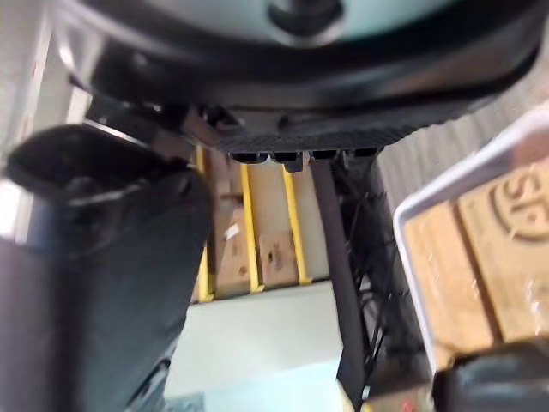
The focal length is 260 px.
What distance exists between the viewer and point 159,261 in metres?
0.07

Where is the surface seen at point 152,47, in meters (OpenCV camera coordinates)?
(-0.022, -0.028, 0.043)

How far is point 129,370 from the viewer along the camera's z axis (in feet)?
0.22

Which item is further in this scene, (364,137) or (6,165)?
(364,137)

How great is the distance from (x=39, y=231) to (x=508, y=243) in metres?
0.38

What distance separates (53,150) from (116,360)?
5.0 cm

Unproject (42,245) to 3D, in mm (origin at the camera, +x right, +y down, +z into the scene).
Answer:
(-41, 6, 44)

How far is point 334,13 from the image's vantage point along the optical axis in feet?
0.14

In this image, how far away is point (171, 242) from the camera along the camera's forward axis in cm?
6.7

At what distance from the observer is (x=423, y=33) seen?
4.2cm

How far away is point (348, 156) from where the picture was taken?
101mm

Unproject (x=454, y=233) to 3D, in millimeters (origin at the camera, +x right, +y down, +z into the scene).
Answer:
(247, 31, 370)

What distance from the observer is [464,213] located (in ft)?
1.13

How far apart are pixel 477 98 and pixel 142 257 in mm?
79

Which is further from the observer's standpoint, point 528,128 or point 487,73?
point 528,128

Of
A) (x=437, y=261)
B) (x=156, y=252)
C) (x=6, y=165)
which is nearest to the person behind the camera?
(x=6, y=165)

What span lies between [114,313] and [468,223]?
1.300 feet

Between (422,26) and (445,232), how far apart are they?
1.371 feet

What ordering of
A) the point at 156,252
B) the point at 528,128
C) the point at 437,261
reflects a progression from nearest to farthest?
1. the point at 156,252
2. the point at 528,128
3. the point at 437,261

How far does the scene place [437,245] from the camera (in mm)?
419

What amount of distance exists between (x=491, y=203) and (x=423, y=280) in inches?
8.83

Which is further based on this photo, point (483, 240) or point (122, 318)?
point (483, 240)

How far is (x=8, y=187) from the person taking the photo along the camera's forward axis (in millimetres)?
42
